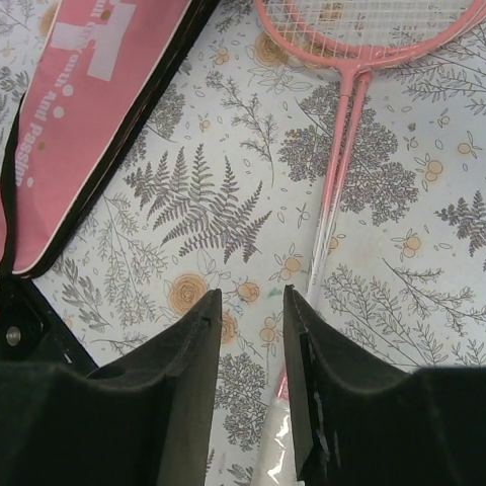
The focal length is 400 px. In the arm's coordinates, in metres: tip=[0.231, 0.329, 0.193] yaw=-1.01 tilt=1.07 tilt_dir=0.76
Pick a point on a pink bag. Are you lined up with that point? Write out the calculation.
Pink bag: pixel (114, 53)
Going straight down, the gripper lands at: (330, 306)
Error right in the image ≈ -0.202 m
Error up in the image ≈ 0.250 m
Image right, in the arm's axes = (cos(yaw), sin(yaw)) = (cos(-1.01), sin(-1.01)) = (0.532, -0.847)
Image up, in the arm's axes = (-sin(yaw), cos(yaw)) = (0.847, 0.532)
Move = error right × image right + error up × image up = -0.202 × (0.532, -0.847) + 0.250 × (0.847, 0.532) = (0.104, 0.304) m
New position = tip + move = (0.231, 0.329) + (0.104, 0.304) = (0.335, 0.633) m
Length of the move = √(0.104² + 0.304²) = 0.321 m
Lined up (within 0.02 m)? 0.321 ≥ 0.02, so no
